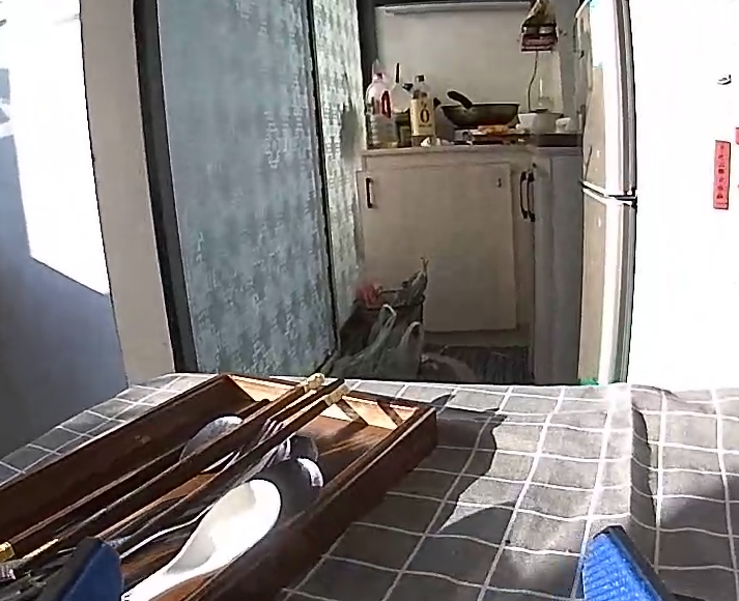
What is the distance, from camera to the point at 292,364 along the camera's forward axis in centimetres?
157.1

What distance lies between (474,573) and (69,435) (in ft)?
1.071

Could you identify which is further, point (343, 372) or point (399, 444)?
point (343, 372)

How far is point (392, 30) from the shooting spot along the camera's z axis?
8.153 ft

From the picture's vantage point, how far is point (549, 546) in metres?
0.284

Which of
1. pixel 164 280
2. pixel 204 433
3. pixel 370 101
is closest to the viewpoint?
pixel 204 433

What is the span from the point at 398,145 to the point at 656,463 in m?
1.996

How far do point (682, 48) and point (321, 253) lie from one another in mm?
1238

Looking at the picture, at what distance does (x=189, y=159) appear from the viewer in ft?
3.465

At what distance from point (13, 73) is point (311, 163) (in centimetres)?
109.1

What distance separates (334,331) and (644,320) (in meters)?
1.179

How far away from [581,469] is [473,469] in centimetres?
6.6

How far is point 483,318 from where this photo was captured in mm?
2253

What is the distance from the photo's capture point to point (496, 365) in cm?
207.4

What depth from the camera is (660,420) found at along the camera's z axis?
39.1 cm

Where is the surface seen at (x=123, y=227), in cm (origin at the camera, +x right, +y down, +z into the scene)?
(-32.3, -10.1, 79.5)

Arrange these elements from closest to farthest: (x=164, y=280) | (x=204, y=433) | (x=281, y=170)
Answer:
1. (x=204, y=433)
2. (x=164, y=280)
3. (x=281, y=170)

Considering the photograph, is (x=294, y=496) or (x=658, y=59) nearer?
(x=294, y=496)

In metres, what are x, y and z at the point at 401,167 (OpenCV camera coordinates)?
(0.112, -0.462, 2.176)

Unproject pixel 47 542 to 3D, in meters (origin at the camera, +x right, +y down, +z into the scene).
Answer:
(-0.163, 0.119, 0.275)

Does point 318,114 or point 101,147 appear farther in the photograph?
point 318,114

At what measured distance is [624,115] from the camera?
802 millimetres

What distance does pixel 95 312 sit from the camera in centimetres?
77.5
